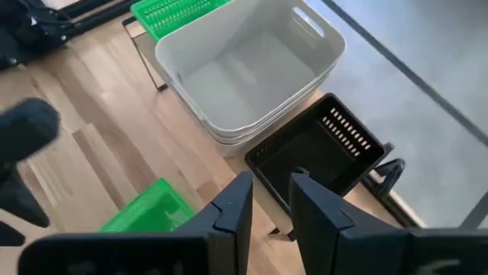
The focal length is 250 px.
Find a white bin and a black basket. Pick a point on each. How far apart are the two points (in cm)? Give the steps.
White bin: pixel (248, 57), depth ≈ 37.4 cm
Black basket: pixel (324, 144), depth ≈ 36.9 cm
Offset across the image ≈ 17.3 cm
Depth offset = 37.4 − 36.9 = 0.5 cm
Distance = √(offset across the image² + depth offset²) = √(17.3² + 0.5²) = 17.3 cm
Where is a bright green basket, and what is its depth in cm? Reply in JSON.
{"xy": [163, 15], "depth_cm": 40.7}
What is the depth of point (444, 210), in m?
1.331
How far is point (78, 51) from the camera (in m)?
0.578
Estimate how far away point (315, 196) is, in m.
0.079
